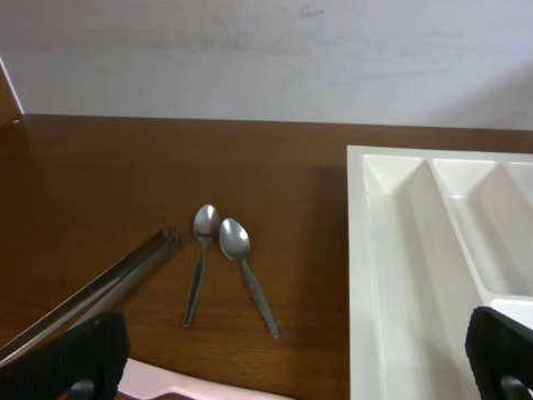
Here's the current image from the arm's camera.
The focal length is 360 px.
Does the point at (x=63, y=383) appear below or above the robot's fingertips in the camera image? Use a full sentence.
The point at (x=63, y=383) appears below the robot's fingertips in the camera image.

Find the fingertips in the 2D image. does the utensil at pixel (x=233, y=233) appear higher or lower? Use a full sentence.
The utensil at pixel (x=233, y=233) is higher in the 2D image.

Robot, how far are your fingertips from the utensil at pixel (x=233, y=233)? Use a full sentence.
Measured from the fingertips, the utensil at pixel (x=233, y=233) is 26.0 cm away.

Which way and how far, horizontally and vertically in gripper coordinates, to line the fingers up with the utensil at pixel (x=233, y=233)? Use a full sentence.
To center the utensil at pixel (x=233, y=233) on the tool axis, the gripper moves 6.4 cm to the left and 10.9 cm down.

